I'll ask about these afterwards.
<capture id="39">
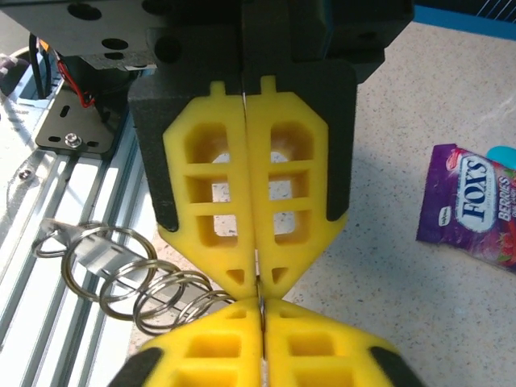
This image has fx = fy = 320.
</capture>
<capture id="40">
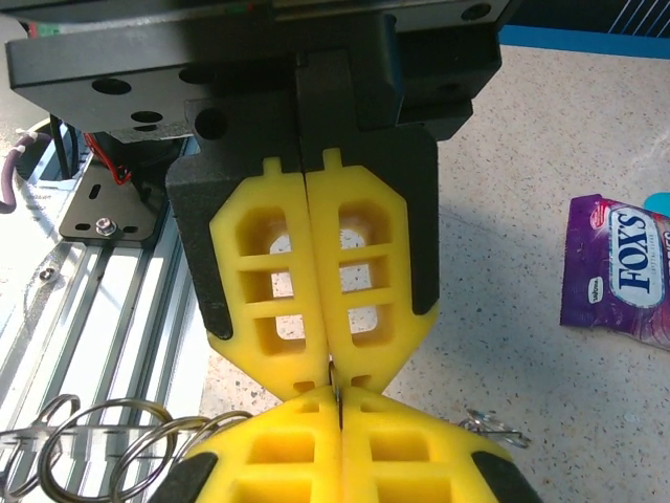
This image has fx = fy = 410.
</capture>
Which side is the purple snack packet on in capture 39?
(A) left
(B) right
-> B
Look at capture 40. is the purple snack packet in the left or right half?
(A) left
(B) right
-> B
